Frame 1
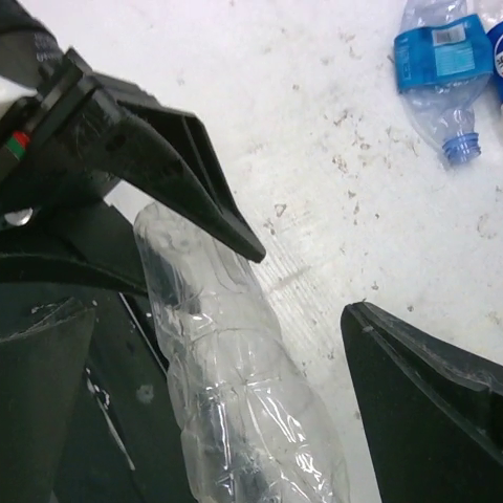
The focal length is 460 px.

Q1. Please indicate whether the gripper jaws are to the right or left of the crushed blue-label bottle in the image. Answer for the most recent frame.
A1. left

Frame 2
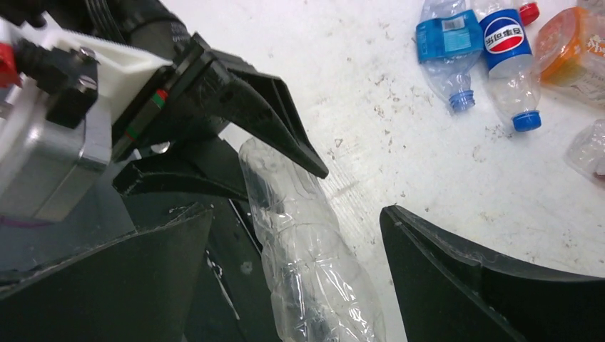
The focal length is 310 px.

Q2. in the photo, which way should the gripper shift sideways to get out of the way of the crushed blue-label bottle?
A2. left

